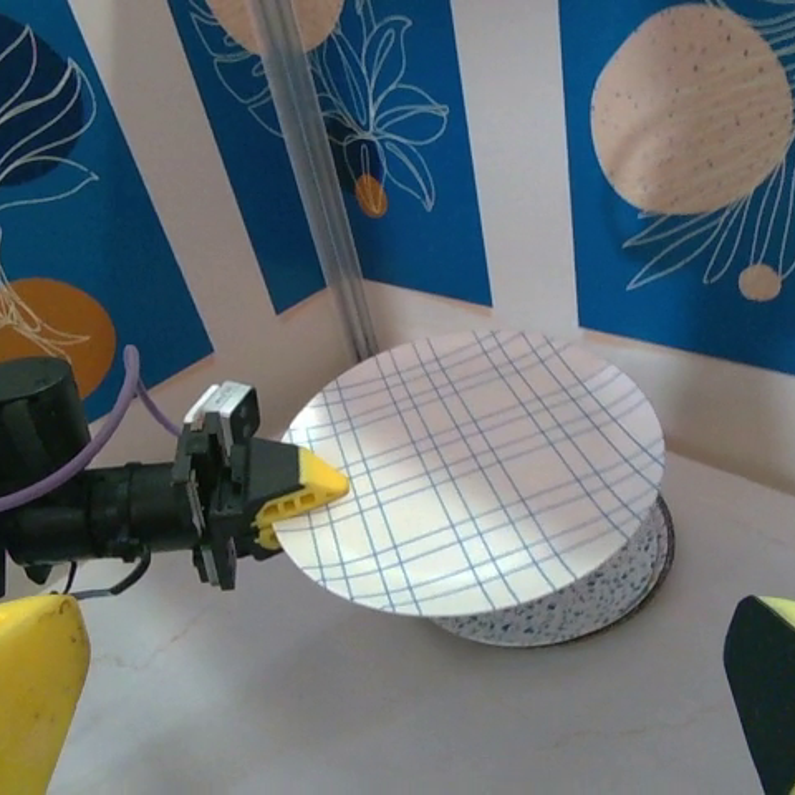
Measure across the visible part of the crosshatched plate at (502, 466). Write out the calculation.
Actual span ≈ 26.2 cm
Opposite edges: (474, 335), (474, 640)
Span in pixels = 640 − 335 = 305 px
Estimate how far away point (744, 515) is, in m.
0.634
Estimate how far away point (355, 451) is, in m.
0.445
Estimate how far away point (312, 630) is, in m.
0.629
